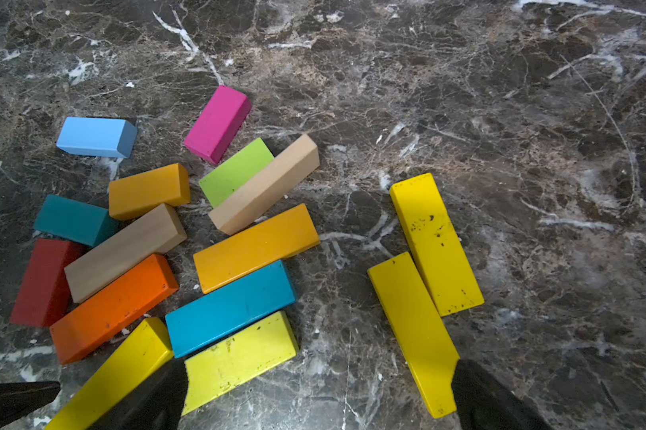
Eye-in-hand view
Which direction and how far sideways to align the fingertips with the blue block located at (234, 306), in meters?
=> 0.058 left
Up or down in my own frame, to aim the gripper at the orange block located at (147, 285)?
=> down
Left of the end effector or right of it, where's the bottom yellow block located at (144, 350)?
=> left
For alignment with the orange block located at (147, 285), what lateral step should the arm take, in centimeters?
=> 12.7 left
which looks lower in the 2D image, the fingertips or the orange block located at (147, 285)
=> the fingertips
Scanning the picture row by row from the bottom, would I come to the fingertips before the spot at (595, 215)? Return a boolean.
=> true
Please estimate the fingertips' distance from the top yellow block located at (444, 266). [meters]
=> 0.122
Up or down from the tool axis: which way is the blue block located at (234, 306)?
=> down
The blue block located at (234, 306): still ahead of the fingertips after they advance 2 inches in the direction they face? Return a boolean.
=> true
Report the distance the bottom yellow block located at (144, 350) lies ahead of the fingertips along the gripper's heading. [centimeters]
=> 6.4
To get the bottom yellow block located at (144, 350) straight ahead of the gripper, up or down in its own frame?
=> down
